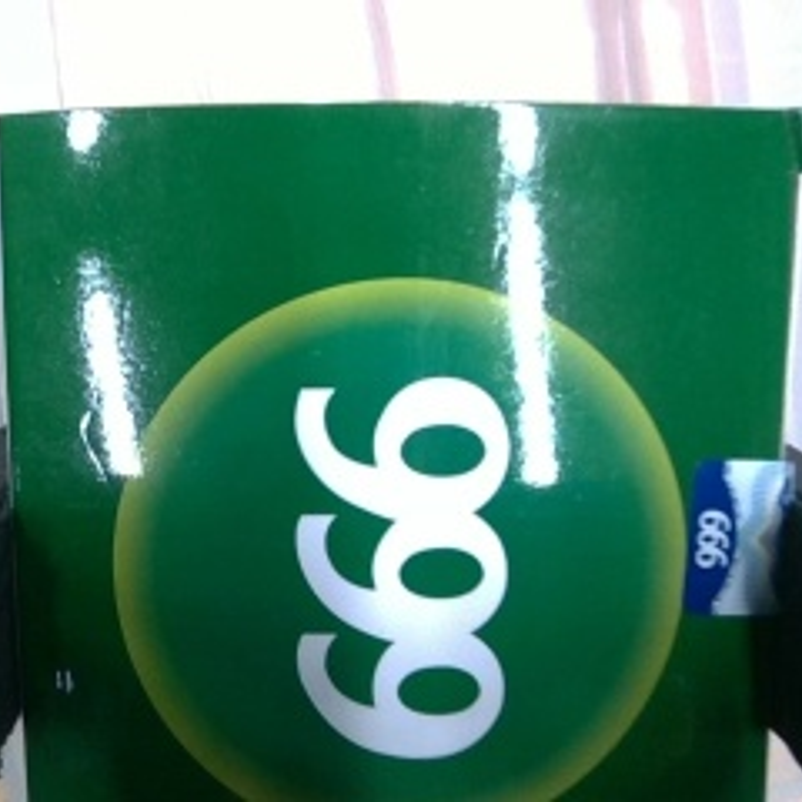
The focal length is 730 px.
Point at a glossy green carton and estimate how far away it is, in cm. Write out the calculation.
Pixel: (399, 325)
Edge pixels: (15, 452), (776, 452)
Span in pixels = 776 − 15 = 761 px
True span ≈ 7.6 cm
Depth = focal length × true span ÷ span in pixels = 730 × 7.6 ÷ 761 = 7.3 cm
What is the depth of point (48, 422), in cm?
7.1
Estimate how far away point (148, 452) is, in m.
0.071
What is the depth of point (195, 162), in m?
0.068
